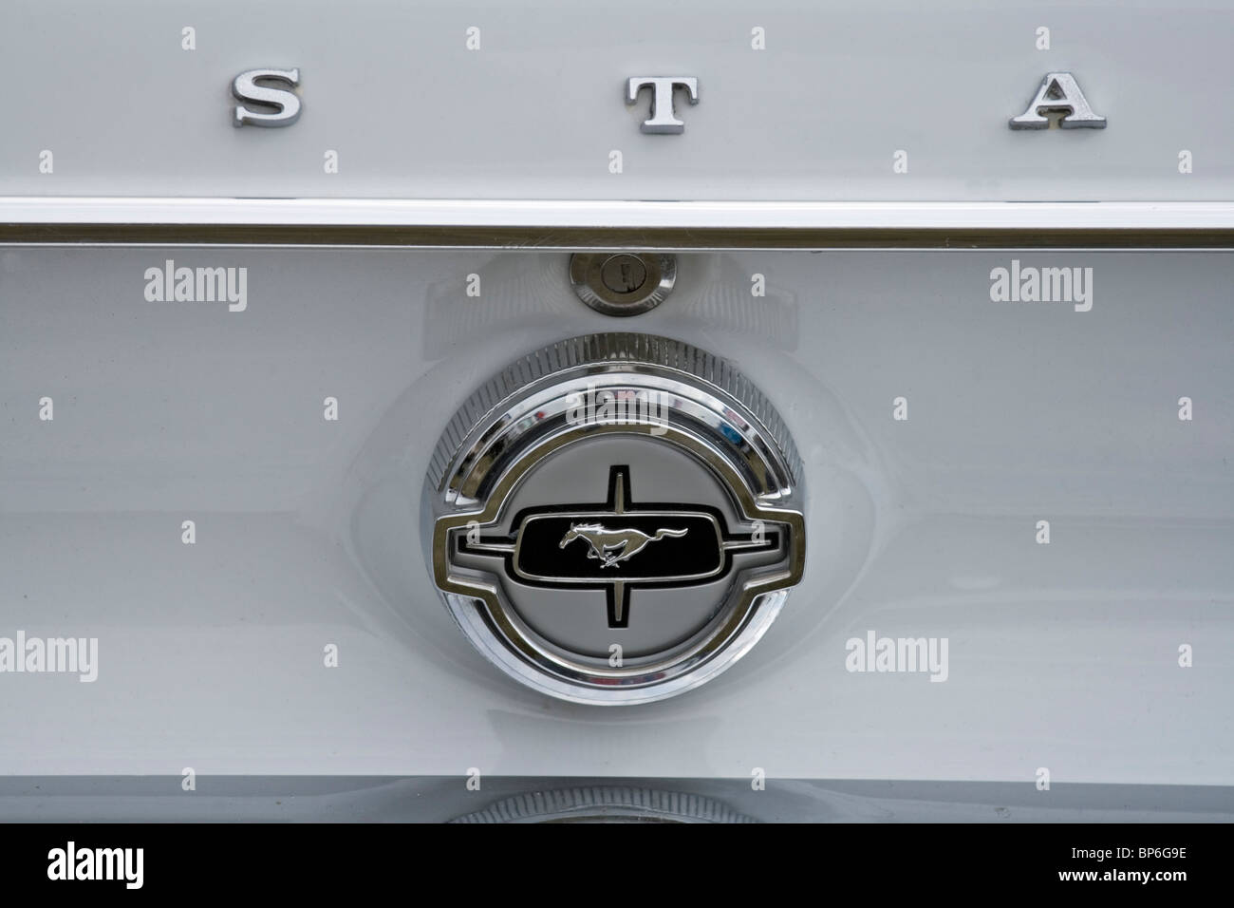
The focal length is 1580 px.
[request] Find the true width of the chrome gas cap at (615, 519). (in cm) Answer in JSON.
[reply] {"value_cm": 11.6}
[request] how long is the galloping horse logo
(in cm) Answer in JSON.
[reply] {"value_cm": 3.9}
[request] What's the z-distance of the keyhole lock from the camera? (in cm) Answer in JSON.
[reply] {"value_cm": 50.5}
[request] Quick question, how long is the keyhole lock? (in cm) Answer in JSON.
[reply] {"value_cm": 3.3}
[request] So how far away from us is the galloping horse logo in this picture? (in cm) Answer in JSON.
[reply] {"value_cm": 49.1}
